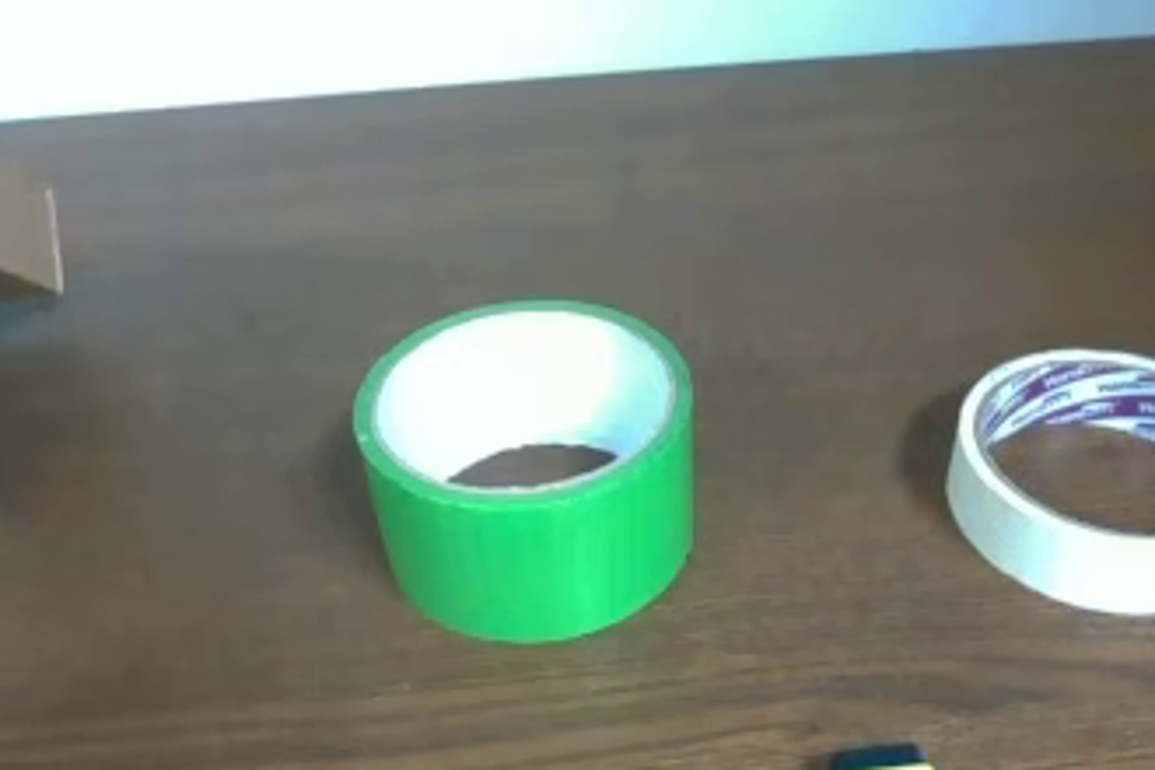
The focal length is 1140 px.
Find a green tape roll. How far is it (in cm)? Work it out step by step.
Location: (530, 565)
Opposite edges: (369, 472), (691, 472)
Apparent span = 691 - 369 = 322 px
Real span ≈ 8.2 cm
Depth = focal length × real span / apparent span = 1140 × 8.2 / 322 = 29.0 cm
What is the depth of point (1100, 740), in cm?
28.1
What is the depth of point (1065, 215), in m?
0.479
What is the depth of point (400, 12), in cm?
56.1
